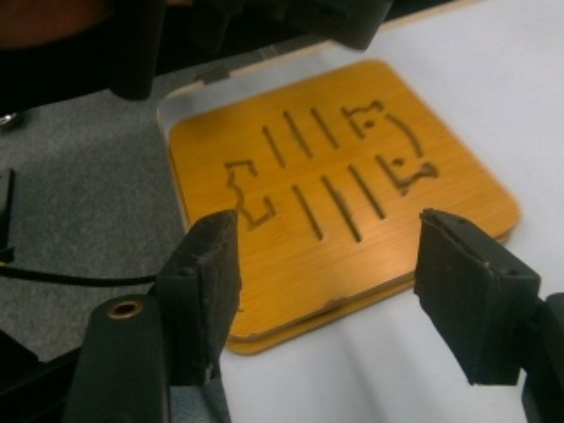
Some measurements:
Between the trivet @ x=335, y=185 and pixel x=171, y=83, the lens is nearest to the trivet @ x=335, y=185.
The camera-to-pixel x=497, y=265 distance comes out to 0.067 m.
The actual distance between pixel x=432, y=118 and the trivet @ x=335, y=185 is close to 0.069 m.
